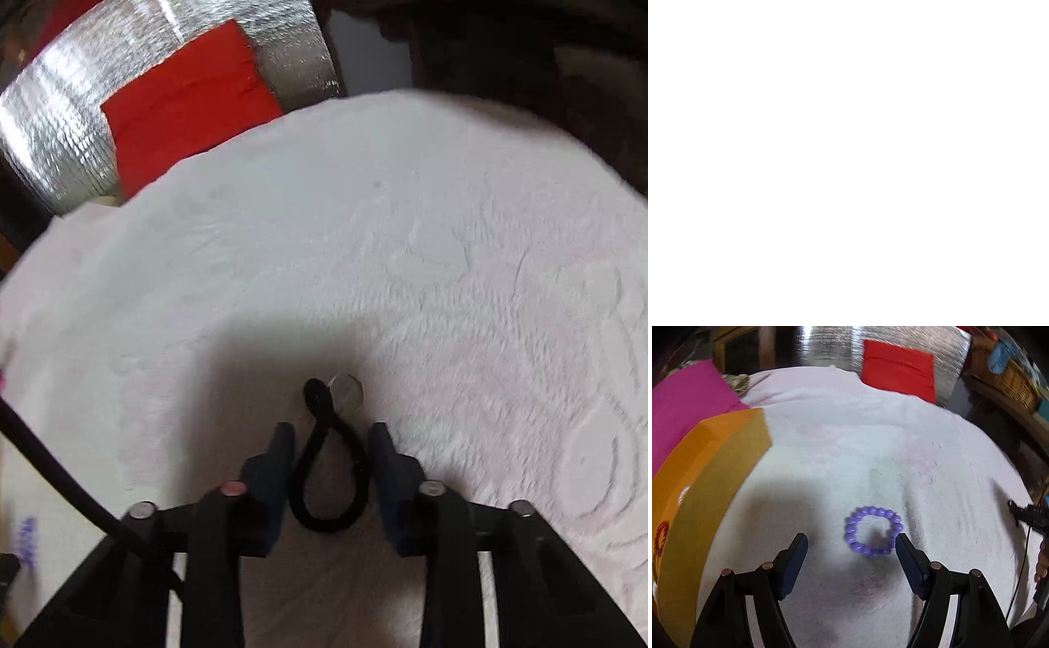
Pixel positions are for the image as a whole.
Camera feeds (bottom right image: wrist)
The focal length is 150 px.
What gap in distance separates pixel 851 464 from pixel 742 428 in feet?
0.470

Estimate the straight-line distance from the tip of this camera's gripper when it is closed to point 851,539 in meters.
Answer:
0.005

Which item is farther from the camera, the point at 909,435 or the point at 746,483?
the point at 909,435

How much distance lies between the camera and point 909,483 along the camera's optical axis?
18.2 cm

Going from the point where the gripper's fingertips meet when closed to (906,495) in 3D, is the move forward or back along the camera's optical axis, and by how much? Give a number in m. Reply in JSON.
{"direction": "forward", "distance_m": 0.040}

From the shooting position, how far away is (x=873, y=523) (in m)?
0.146

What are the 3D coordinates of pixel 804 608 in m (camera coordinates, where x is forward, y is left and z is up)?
(0.094, 0.037, -0.090)

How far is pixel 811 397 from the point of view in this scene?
1.199 ft

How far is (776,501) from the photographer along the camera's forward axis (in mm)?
149

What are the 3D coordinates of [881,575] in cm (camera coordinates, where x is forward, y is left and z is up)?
(11.6, -2.6, -6.8)

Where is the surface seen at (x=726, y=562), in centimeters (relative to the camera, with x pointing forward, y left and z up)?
(10.3, 12.2, -6.5)

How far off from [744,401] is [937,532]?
612 millimetres

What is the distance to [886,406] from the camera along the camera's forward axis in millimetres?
347

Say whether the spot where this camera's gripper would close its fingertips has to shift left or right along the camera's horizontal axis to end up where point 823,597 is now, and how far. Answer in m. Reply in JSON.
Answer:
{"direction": "left", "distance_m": 0.021}

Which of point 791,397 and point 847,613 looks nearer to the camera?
point 847,613

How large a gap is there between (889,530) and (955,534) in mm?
85

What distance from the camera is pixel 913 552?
87 mm

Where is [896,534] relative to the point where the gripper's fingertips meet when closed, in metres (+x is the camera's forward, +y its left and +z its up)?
(0.009, -0.045, -0.002)

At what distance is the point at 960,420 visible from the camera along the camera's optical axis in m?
0.440

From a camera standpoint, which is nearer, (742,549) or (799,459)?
(742,549)

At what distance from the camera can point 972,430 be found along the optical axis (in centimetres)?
39.6

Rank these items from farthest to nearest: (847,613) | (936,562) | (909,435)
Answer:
1. (909,435)
2. (847,613)
3. (936,562)

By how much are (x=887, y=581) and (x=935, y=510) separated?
0.328ft

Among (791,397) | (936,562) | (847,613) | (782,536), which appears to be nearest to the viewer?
(936,562)

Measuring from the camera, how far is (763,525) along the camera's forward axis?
5.18 inches

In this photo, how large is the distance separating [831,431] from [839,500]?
137 millimetres

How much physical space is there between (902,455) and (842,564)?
172 millimetres
